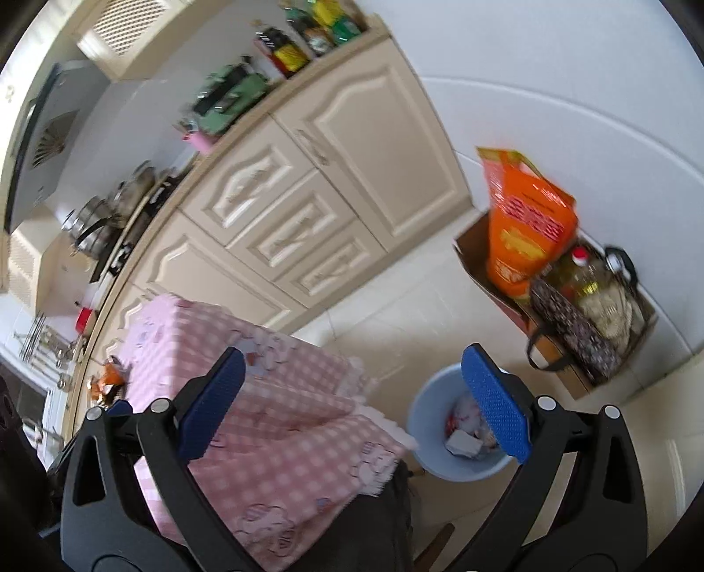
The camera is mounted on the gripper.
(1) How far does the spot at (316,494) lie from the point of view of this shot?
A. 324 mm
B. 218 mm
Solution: B.
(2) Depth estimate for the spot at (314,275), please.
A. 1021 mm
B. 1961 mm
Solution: A.
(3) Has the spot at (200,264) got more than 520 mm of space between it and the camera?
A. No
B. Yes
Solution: B.
